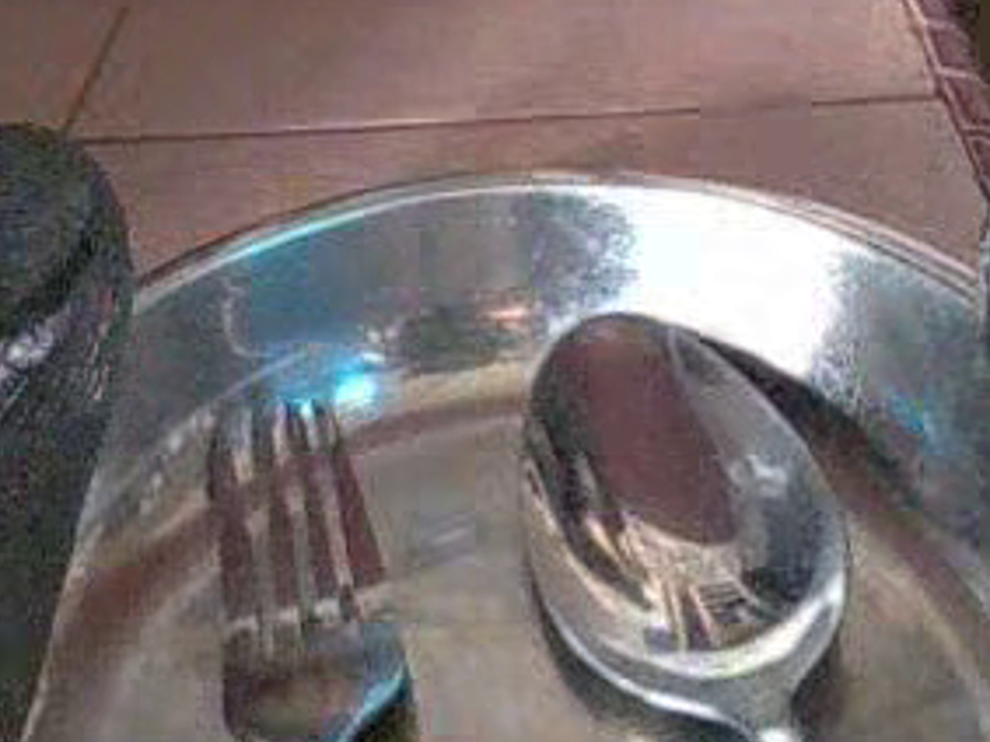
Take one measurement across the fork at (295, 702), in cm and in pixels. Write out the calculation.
Actual size ≈ 2.3 cm
Endpoints: (226, 707), (411, 695)
Apparent size = √((411 − 226)² + (707 − 695)²) = 185 px
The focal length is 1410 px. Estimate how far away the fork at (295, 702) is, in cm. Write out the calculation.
Depth = focal length × actual size / apparent size = 1410 × 2.3 / 185 = 17.5 cm
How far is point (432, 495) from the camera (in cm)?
19.9
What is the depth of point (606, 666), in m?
0.173
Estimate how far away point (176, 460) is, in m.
0.200
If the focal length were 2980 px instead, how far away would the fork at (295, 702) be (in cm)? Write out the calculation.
Depth = focal length × actual size / apparent size = 2980 × 2.3 / 185 = 37.0 cm
